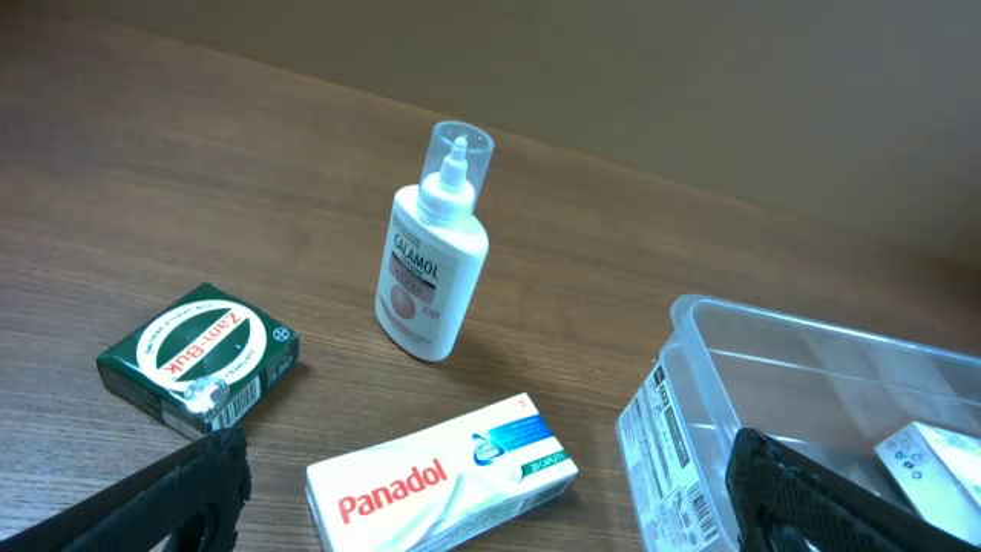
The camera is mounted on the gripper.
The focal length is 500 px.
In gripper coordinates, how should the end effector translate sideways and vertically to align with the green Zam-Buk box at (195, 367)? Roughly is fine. Left: 14 cm, down: 7 cm
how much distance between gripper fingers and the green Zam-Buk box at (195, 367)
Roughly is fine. 19 cm
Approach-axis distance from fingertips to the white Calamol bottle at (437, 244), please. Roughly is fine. 16 cm
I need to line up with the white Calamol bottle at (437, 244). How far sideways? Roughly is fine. Left: 3 cm
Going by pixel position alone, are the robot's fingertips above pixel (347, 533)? Yes
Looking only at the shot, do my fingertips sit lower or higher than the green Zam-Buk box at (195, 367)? Lower
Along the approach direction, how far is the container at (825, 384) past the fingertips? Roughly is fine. 15 cm
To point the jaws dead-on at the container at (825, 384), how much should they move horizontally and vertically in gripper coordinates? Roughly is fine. Right: 19 cm, down: 11 cm
